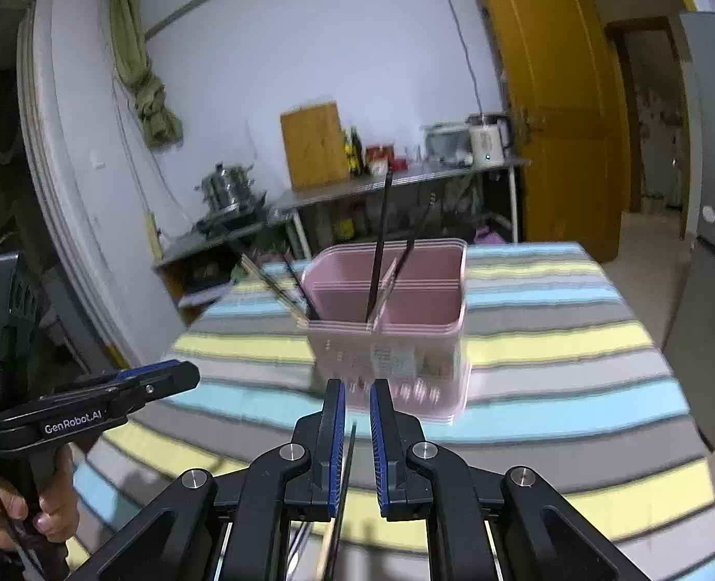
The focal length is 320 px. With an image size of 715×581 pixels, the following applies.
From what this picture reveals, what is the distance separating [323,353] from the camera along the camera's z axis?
0.29 meters

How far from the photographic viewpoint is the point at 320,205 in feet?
5.18

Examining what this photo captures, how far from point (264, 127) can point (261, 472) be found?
1.79 metres

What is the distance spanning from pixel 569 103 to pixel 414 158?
3.111ft

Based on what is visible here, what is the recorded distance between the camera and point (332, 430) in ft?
0.28

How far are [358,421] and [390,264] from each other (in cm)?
16.1

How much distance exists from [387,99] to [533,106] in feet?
2.50

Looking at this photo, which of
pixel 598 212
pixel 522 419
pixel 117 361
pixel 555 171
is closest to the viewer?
pixel 522 419

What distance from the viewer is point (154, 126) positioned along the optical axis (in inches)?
51.63

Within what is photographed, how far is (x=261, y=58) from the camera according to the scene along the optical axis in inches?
52.29

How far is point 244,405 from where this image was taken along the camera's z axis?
34.8 cm

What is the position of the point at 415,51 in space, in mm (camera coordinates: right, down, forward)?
(318, -1315, 1355)

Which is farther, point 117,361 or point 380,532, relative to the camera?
point 117,361

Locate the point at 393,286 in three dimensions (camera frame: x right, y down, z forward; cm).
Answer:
(3.0, -0.3, 27.2)

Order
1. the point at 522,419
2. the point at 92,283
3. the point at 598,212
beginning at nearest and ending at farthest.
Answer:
1. the point at 522,419
2. the point at 92,283
3. the point at 598,212

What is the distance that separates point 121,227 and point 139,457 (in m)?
1.22

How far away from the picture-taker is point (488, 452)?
230 millimetres

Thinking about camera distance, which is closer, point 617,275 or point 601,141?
point 601,141

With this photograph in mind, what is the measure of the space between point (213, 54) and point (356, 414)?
1923 mm

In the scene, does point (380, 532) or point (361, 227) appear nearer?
point (380, 532)

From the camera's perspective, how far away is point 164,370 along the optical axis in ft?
0.55

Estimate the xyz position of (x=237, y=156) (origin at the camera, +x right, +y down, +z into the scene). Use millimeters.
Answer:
(-662, -752, 1568)

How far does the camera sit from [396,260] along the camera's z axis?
312mm
